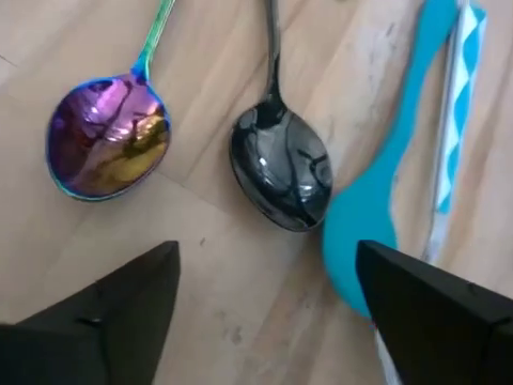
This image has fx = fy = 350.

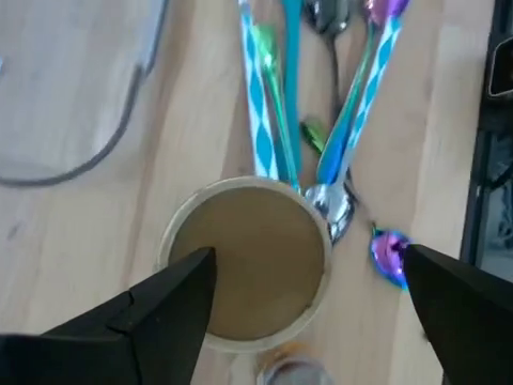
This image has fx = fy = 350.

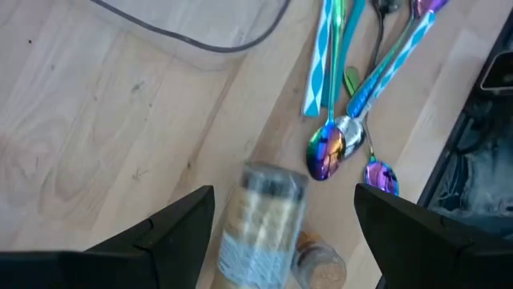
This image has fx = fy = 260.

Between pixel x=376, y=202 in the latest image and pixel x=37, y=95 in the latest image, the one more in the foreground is pixel x=376, y=202 in the latest image.
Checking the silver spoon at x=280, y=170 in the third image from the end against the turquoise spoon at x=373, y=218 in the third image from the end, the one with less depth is the silver spoon.
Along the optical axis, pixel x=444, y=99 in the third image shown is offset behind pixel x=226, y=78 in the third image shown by five centimetres.
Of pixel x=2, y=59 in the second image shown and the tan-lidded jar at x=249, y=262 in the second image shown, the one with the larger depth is pixel x=2, y=59 in the second image shown.
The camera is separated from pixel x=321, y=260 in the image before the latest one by twelve centimetres.
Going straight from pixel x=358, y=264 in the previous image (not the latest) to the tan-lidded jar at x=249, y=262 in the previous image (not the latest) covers fifteen centimetres.
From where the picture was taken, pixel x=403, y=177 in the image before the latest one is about twenty-five centimetres away.
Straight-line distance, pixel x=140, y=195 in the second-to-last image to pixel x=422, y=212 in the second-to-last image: twenty centimetres.
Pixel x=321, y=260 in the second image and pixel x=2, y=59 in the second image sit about twenty-two centimetres from each other.
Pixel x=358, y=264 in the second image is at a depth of twenty-four centimetres.
